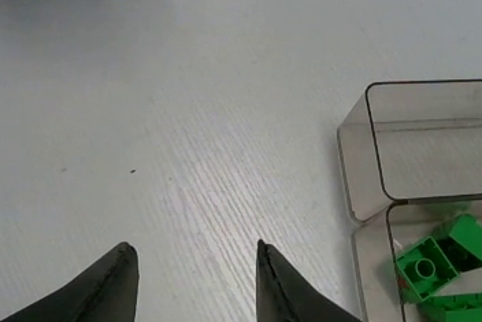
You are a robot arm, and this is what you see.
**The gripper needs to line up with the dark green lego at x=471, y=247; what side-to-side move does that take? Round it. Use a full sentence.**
The lateral offset of the dark green lego at x=471, y=247 from the gripper fingertips is 17 cm to the right.

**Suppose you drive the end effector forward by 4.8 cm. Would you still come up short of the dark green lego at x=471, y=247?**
yes

